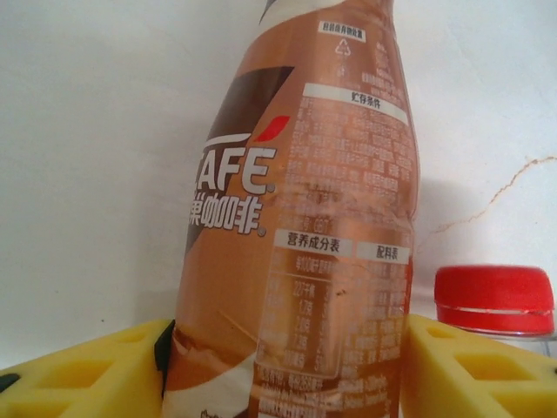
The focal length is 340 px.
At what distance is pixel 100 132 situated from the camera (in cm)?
11.5

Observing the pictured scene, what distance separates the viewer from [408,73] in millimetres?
132

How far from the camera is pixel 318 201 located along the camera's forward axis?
0.066 meters

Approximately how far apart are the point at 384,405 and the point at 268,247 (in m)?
0.039

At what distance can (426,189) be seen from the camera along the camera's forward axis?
0.424 feet

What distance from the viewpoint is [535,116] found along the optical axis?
0.454 ft

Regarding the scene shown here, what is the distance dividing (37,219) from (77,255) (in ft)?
0.057

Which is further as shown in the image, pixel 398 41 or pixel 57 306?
pixel 398 41

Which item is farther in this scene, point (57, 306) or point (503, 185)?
point (503, 185)

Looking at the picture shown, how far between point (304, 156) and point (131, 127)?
0.076 meters

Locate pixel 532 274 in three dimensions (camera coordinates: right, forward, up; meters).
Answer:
(0.062, 0.083, -0.016)

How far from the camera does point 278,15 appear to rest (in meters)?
0.083

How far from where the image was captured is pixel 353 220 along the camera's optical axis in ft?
0.216

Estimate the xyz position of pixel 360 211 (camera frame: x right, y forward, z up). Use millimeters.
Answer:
(16, 67, -1)

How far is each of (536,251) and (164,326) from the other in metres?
0.139

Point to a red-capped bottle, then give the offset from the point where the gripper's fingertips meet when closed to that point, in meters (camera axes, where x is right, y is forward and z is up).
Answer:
(493, 299), offset (0.051, -0.011, 0.013)

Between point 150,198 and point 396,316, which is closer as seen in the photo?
point 396,316

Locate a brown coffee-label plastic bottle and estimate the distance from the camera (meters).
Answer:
[305,201], 0.066 meters

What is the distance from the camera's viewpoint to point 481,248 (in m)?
0.130
